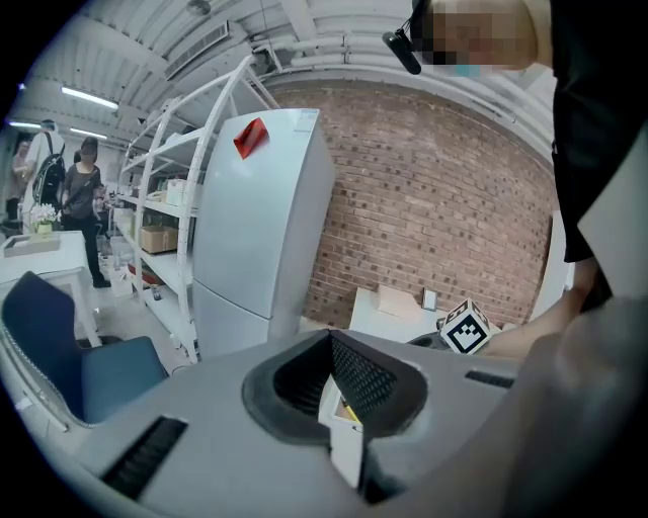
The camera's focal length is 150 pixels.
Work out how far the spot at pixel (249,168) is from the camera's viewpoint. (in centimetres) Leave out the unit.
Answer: 51.6
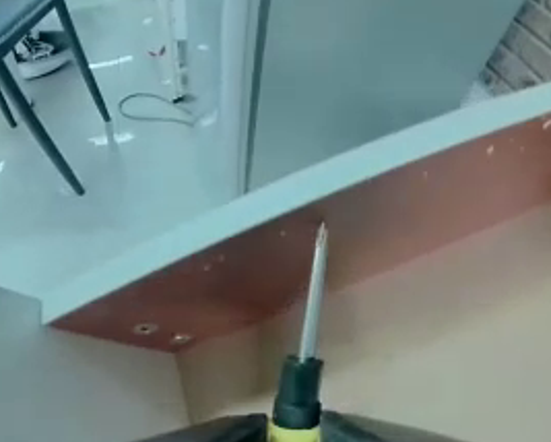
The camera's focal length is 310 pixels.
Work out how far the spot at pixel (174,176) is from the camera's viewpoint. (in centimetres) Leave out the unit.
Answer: 81.2
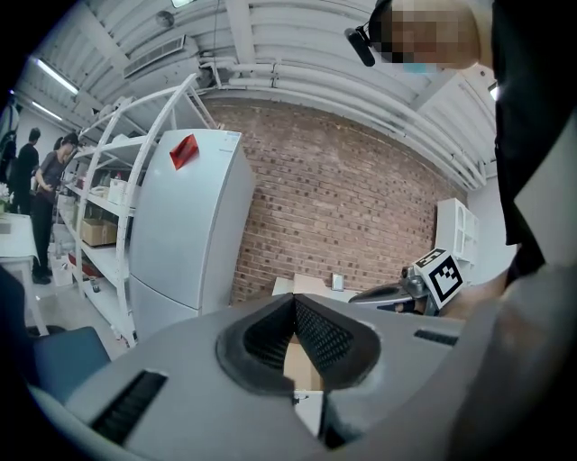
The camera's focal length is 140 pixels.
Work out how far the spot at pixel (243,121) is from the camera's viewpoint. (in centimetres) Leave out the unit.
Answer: 116.8
